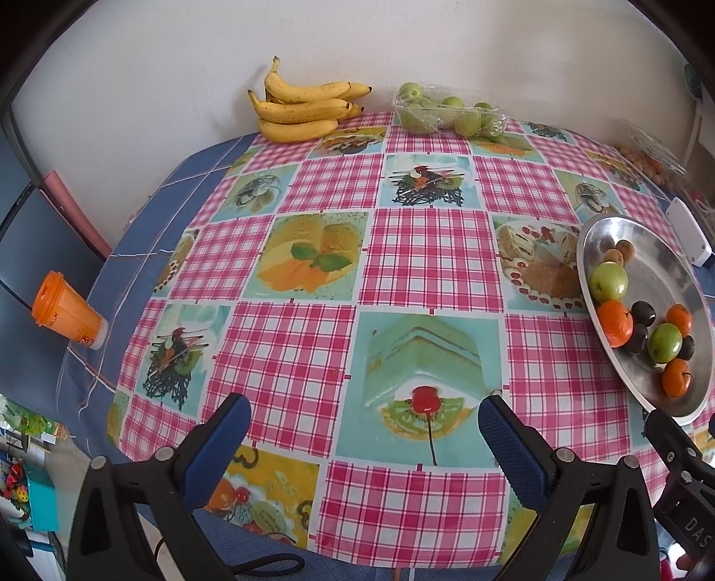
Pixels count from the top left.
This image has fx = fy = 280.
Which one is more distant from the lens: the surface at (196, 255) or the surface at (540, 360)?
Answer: the surface at (196, 255)
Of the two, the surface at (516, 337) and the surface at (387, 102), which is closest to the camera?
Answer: the surface at (516, 337)
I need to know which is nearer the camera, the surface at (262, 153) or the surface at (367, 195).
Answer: the surface at (367, 195)
